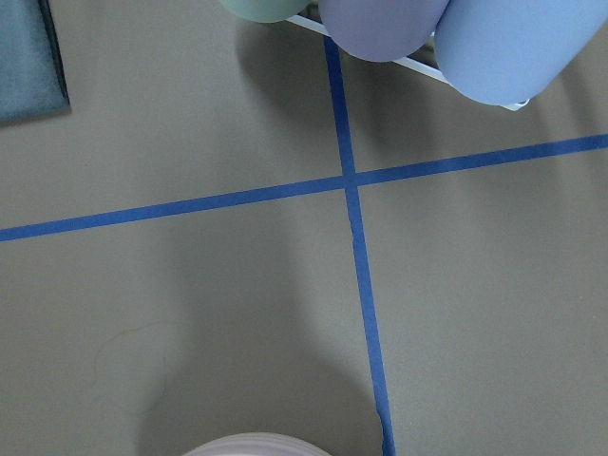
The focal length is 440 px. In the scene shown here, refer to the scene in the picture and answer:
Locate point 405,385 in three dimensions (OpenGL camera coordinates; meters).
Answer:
(0.077, -0.122, -0.337)

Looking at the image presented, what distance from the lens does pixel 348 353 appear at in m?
0.340

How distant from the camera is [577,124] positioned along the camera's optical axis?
1.047 ft

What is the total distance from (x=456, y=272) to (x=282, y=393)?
16.4 centimetres

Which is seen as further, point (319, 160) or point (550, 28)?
point (319, 160)

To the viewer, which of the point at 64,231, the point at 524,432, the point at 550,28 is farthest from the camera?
the point at 64,231

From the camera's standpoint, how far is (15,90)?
0.352 m

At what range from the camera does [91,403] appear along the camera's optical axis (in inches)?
14.26

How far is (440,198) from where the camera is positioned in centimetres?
33.0

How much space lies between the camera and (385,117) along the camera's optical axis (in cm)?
33.2

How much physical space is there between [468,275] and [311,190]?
5.31 inches

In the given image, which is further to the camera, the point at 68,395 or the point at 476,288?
the point at 68,395

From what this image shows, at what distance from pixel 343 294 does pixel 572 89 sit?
225mm

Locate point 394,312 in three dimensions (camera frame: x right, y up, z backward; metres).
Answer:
(0.068, -0.065, -0.336)

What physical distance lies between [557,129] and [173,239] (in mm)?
303

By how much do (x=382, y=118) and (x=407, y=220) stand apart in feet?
0.262

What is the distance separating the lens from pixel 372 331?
0.338 metres

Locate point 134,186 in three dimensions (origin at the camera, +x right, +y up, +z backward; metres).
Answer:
(-0.137, 0.032, -0.354)

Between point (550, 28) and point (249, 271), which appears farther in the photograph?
point (249, 271)

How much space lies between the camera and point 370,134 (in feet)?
1.096

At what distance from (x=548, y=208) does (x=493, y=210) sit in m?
0.039

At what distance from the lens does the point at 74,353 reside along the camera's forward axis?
1.190ft

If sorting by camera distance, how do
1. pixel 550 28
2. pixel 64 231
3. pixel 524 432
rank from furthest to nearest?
pixel 64 231
pixel 524 432
pixel 550 28
